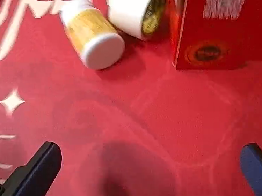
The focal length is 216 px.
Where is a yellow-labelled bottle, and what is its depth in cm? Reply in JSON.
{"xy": [92, 34], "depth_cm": 14.9}
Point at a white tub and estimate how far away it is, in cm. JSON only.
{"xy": [136, 10], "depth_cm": 15.2}
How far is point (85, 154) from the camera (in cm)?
14.2
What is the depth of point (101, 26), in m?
0.154
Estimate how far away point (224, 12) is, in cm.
11.6
